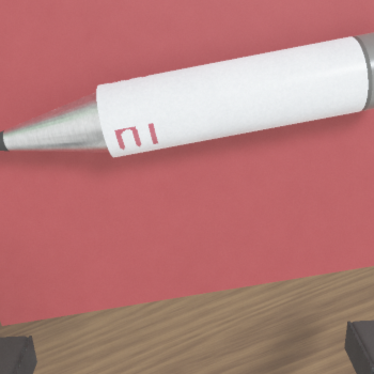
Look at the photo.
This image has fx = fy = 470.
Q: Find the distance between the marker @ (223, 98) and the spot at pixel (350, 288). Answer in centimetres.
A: ~8.1 cm
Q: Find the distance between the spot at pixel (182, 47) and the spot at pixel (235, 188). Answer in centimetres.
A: ~4.1 cm
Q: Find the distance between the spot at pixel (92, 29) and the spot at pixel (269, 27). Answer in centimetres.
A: ~4.3 cm
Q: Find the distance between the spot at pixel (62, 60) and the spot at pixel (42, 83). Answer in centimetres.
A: ~0.8 cm
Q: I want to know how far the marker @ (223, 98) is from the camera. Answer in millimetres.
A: About 105 mm.
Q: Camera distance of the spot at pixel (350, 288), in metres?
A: Close to 0.149 m.
